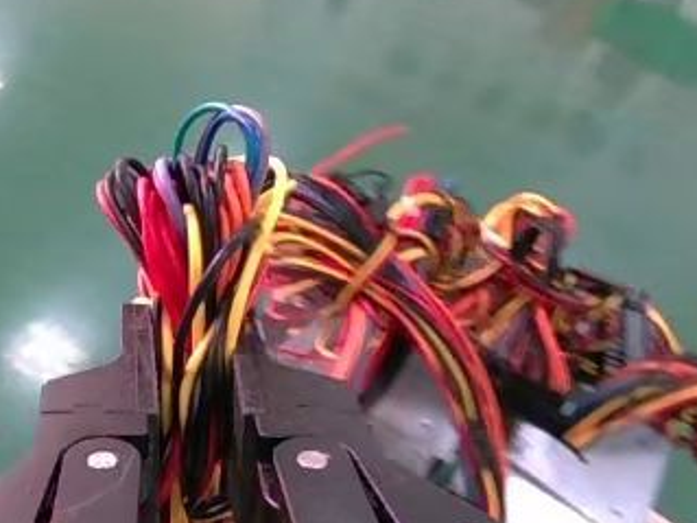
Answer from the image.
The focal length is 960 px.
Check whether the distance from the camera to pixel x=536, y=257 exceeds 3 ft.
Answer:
no
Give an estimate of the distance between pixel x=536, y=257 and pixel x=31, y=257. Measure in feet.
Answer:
5.3 ft
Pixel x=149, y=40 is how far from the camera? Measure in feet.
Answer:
9.2 ft
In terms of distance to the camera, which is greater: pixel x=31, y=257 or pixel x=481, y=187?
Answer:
pixel x=481, y=187
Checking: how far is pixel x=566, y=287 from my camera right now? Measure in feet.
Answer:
1.4 ft
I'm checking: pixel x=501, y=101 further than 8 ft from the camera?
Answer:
yes
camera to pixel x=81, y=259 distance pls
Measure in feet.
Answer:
6.4 ft
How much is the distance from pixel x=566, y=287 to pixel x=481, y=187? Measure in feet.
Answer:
8.3 ft
